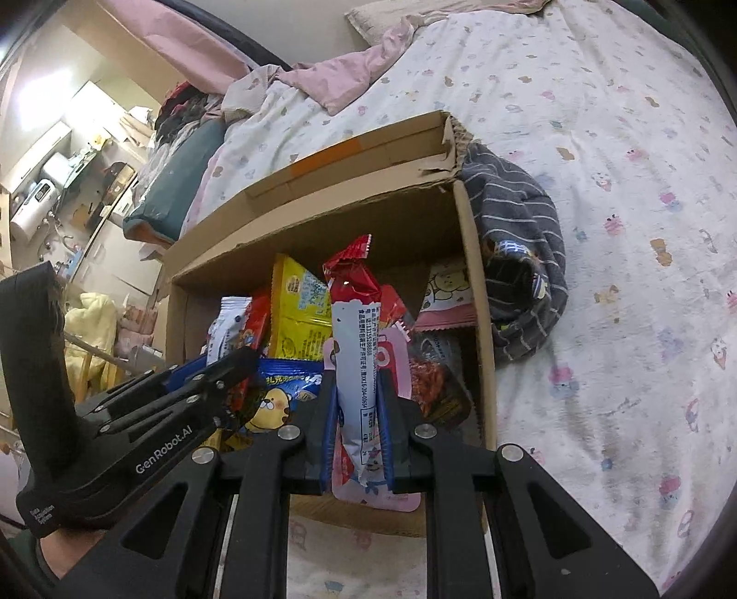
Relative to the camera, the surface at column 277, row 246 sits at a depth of 19.6 cm.
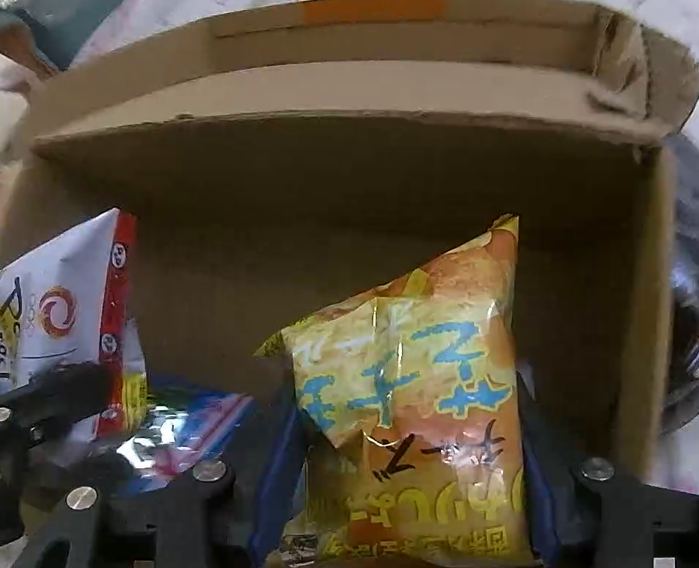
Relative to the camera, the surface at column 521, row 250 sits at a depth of 19.6 cm.
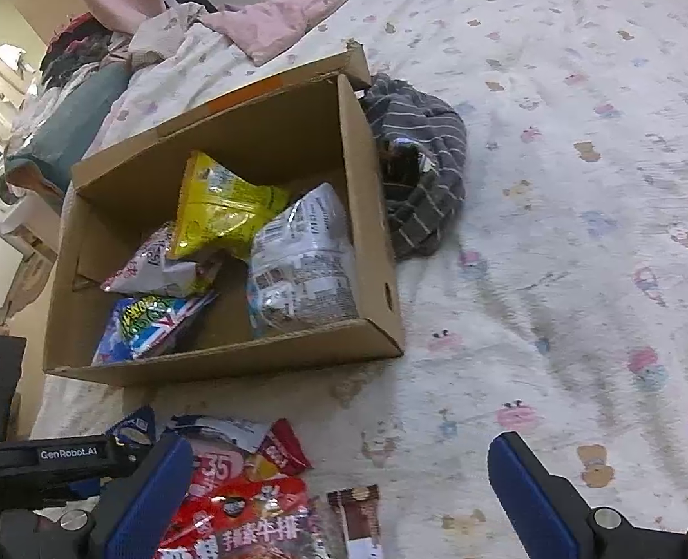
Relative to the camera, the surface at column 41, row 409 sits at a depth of 37.5 cm.
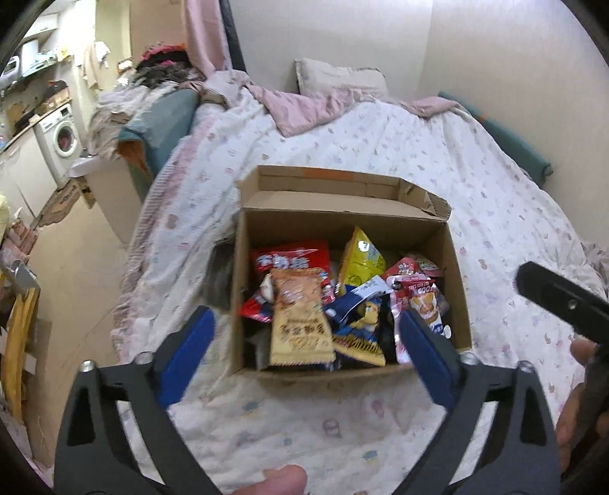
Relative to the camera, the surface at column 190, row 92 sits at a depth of 57.6 cm.
